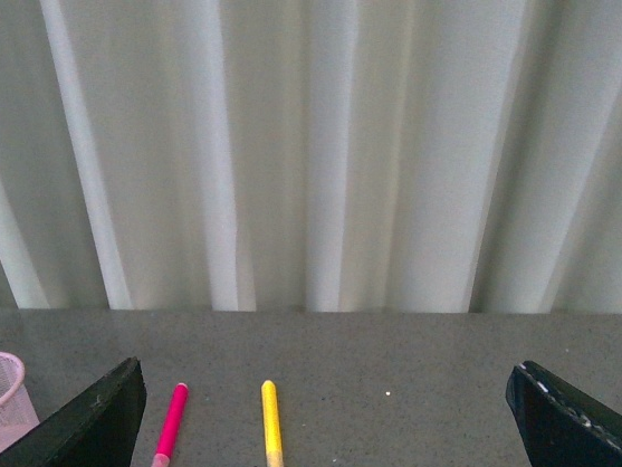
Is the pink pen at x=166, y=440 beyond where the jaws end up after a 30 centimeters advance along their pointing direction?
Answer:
no
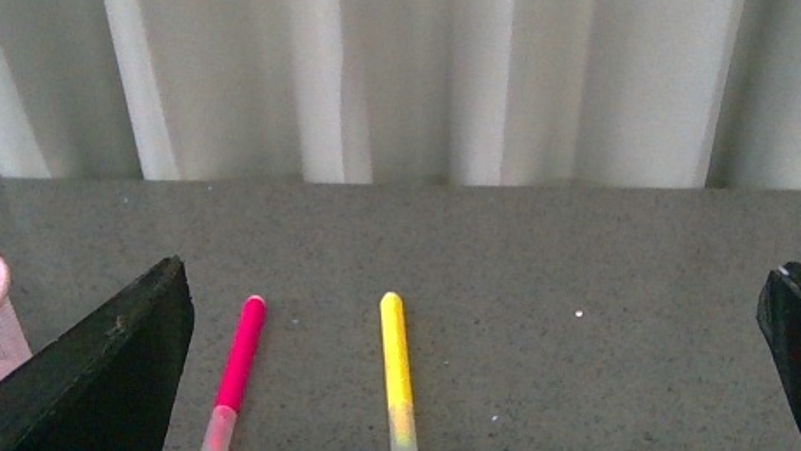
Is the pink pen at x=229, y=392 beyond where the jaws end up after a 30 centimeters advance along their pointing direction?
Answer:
no
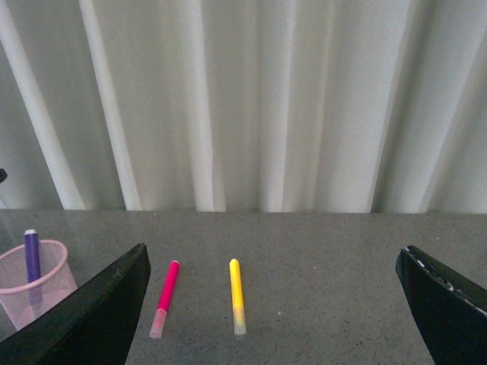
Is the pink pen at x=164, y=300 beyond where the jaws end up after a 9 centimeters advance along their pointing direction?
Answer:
yes
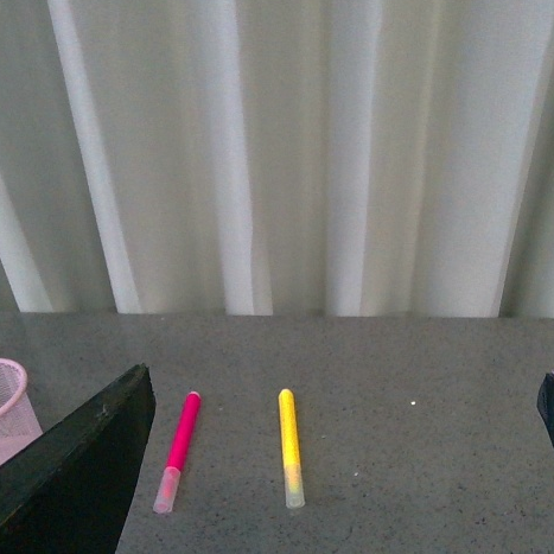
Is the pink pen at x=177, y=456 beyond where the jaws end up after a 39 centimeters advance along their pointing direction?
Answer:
no
